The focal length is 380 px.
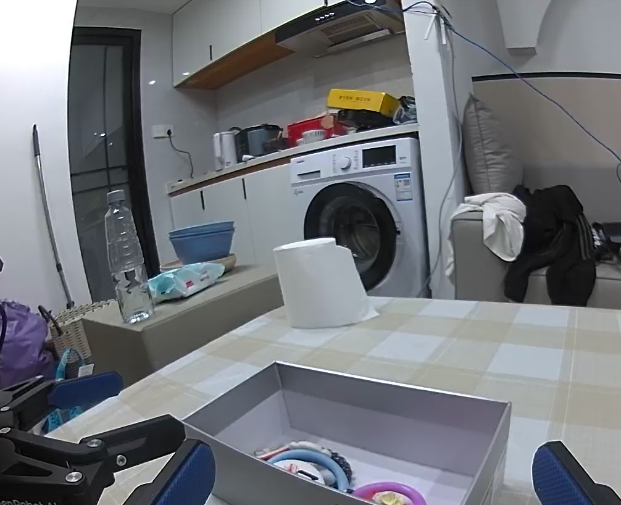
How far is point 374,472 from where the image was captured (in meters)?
0.222

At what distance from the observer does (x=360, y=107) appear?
159.8 cm

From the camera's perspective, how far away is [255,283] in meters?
0.714

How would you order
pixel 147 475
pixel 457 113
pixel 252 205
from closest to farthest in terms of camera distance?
pixel 147 475 → pixel 457 113 → pixel 252 205

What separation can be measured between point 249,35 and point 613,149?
203.3cm

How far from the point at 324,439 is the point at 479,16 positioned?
6.956 feet

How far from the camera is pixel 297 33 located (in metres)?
1.857

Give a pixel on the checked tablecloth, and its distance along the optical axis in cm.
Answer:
(581, 373), 28.5 cm

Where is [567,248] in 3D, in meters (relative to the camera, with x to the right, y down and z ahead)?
(0.827, -0.050, 1.043)

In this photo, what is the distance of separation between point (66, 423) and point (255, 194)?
1722 mm

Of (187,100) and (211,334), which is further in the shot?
(187,100)

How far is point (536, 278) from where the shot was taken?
1005mm

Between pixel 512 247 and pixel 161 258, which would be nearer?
pixel 512 247

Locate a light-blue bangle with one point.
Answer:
[315,459]

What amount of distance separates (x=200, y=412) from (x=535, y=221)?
1225mm

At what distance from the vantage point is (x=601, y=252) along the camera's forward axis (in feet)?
3.253

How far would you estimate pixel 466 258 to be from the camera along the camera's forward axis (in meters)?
1.145

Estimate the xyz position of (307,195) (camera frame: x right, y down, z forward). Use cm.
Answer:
(-1.9, -25.6, 169.9)

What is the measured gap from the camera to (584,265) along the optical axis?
0.957 metres
